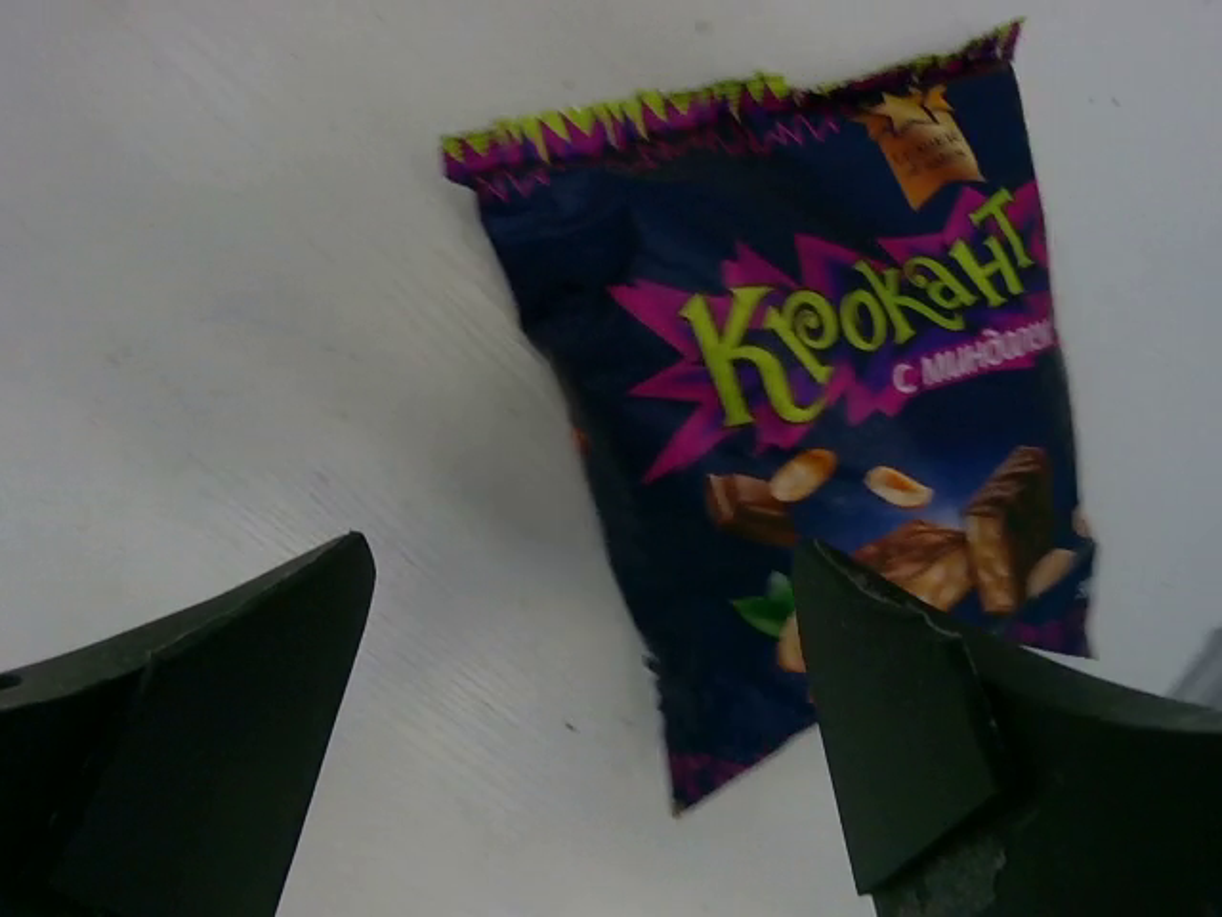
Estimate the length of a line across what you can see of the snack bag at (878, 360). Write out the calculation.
Real size ~ 15.2 cm
Endpoints: (587, 466), (1050, 298)
Size in pixels = sqrt((1050 - 587)**2 + (466 - 298)**2) = 493 px
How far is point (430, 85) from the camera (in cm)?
24.9
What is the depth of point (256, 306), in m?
0.250
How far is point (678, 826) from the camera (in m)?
0.292
